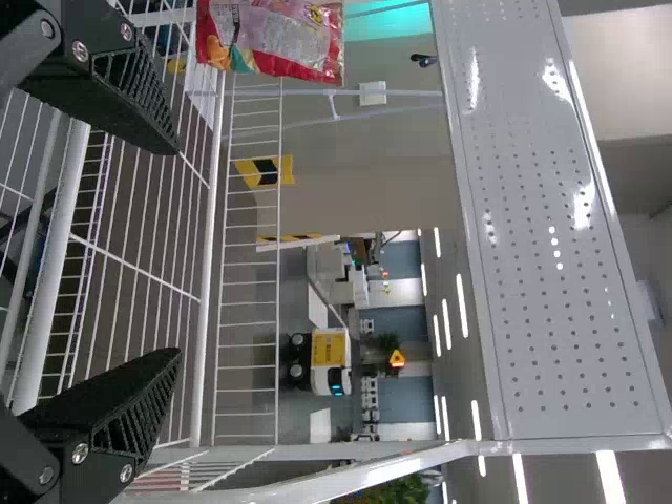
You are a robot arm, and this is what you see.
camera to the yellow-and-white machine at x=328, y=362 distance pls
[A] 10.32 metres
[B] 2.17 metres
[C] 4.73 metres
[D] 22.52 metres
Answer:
[C]
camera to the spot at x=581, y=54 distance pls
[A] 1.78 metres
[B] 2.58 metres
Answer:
[A]
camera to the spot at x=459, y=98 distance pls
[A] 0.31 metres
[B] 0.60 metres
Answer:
[B]
